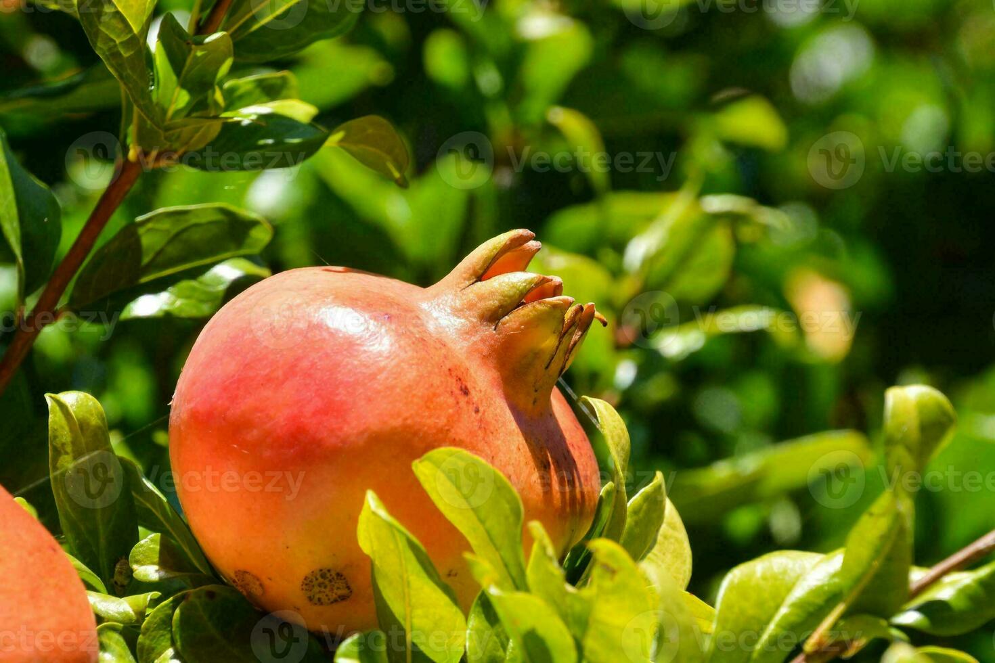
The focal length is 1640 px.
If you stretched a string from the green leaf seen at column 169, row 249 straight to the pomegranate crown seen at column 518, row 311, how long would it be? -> 12.7 cm
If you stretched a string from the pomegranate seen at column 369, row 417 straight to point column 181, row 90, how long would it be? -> 11.8 cm
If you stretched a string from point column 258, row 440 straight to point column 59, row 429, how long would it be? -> 5.4 cm
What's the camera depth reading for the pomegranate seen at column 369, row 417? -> 31.5 cm
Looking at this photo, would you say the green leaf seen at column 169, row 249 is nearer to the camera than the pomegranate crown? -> nope
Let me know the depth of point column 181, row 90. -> 39.2 cm
